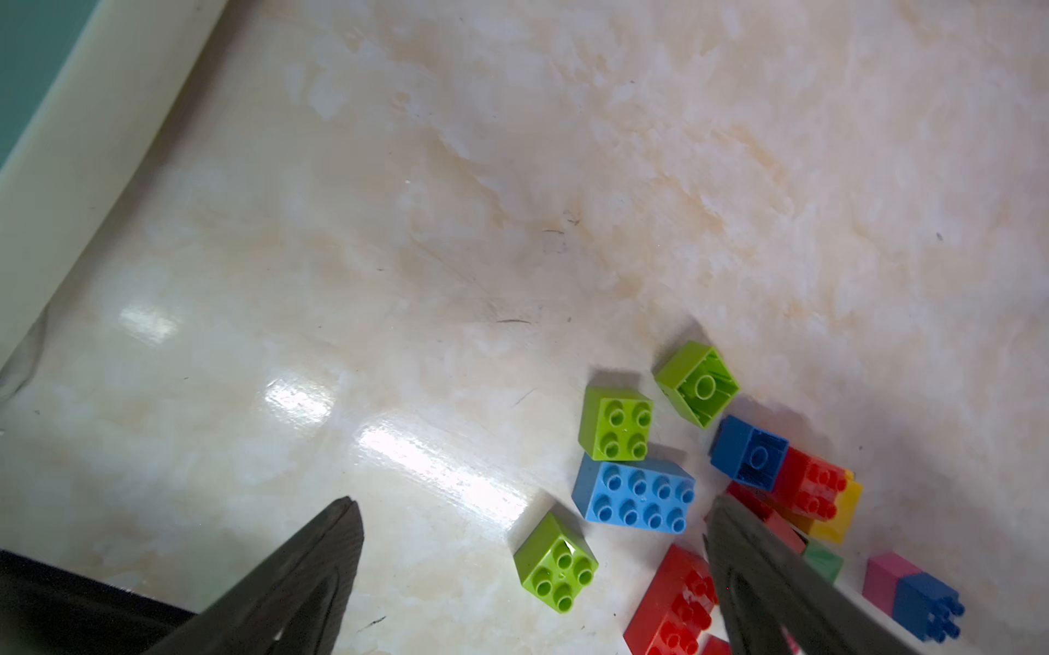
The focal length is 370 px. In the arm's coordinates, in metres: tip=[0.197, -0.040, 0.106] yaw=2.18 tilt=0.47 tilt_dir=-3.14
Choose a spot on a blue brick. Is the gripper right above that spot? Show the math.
Blue brick: pixel (642, 494)
Spot straight below the gripper: (476, 401)
Offset right in the picture ≈ 0.085 m
Offset up in the picture ≈ -0.050 m
Picture right, in the arm's axes = (cos(yaw), sin(yaw)) = (cos(2.18), sin(2.18)) = (-0.572, 0.820)
Picture up, in the arm's axes = (-sin(yaw), cos(yaw)) = (-0.820, -0.572)
Move = offset right × picture right + offset up × picture up = 0.085 × (-0.572, 0.820) + (-0.050) × (-0.820, -0.572) = (-0.008, 0.098) m
New position = tip + move = (0.197, -0.040) + (-0.008, 0.098) = (0.189, 0.058) m
Distance to move = √((-0.008)² + 0.098²) = 0.098 m
Lined up (within 0.02 m)? 0.098 ≥ 0.02, so no
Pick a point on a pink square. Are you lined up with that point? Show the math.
Pink square: pixel (887, 567)
Spot straight below the gripper: (476, 401)
Offset right in the picture ≈ 0.314 m
Offset up in the picture ≈ -0.152 m
Picture right, in the arm's axes = (cos(yaw), sin(yaw)) = (cos(2.18), sin(2.18)) = (-0.572, 0.820)
Picture up, in the arm's axes = (-sin(yaw), cos(yaw)) = (-0.820, -0.572)
Move = offset right × picture right + offset up × picture up = 0.314 × (-0.572, 0.820) + (-0.152) × (-0.820, -0.572) = (-0.055, 0.344) m
New position = tip + move = (0.197, -0.040) + (-0.055, 0.344) = (0.142, 0.304) m
Distance to move = √((-0.055)² + 0.344²) = 0.348 m
Lined up (within 0.02 m)? 0.348 ≥ 0.02, so no
